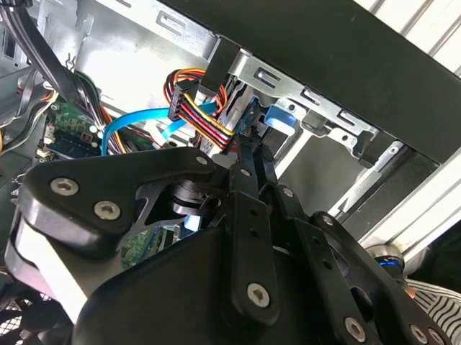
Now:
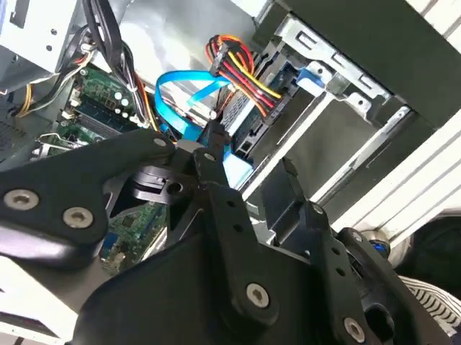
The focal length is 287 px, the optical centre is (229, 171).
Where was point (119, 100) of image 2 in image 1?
[95, 133]
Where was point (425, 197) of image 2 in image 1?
[439, 207]
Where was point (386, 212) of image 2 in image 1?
[397, 225]
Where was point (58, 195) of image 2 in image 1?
on the gripper
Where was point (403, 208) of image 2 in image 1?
[416, 220]
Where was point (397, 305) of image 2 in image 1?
on the gripper
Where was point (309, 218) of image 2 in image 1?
on the gripper
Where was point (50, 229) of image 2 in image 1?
on the gripper
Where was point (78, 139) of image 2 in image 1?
hidden
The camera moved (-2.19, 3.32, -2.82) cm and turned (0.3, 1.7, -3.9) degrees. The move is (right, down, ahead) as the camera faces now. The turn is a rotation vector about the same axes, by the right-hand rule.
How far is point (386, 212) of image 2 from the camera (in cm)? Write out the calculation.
Match in image 1: (397, 225)
Lens distortion: small
Corrected for the turn = (397, 225) rotated by (-0.3, -1.7, 3.9) degrees = (382, 237)
Disparity in y = 237 - 212 = 25 px
Pixels from centre = 237 - 171 = 66 px
Depth = (focal length × move down - pixels from centre × move ahead) / disparity = (287 × 3.32 - 66 × (-2.82)) / 25 = (952.84 - (-186.12)) / 25 = 1138.96 / 25 = 45.6 cm
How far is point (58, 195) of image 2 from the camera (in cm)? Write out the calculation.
Match in image 1: it moves with the camera, so can't triangulate
Depth ≈ 6.6 cm
